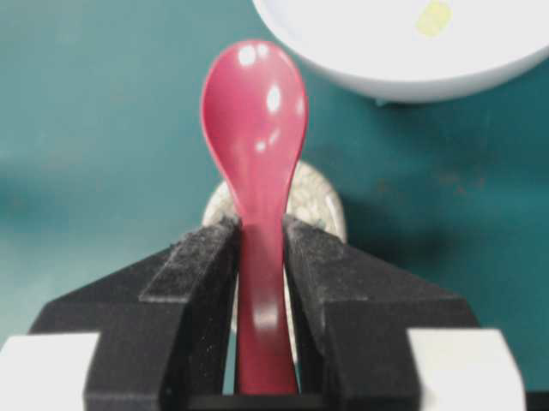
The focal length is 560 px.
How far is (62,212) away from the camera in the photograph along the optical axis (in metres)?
0.295

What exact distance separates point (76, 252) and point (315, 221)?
0.126m

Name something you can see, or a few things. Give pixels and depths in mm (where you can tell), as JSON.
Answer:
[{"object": "spoon", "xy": [255, 119]}, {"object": "bowl", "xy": [386, 60], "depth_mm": 272}]

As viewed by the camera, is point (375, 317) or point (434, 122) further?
point (434, 122)

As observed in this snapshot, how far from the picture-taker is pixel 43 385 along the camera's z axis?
2.58 inches

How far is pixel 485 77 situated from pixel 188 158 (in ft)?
0.500

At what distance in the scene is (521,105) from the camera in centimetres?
26.0

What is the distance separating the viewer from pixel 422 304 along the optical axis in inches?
3.30

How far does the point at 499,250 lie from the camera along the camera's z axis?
233mm

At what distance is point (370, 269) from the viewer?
4.03 inches

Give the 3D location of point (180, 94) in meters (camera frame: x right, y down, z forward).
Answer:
(-0.051, -0.067, 0.312)

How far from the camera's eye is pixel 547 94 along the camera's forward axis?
0.259m

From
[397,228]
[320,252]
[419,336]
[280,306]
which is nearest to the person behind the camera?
[419,336]

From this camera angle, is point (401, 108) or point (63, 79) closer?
point (401, 108)

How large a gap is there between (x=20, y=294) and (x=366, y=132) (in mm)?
190

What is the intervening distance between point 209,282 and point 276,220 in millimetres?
49

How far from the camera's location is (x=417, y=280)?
9.5cm

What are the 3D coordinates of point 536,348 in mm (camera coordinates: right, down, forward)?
(102, 52, 213)
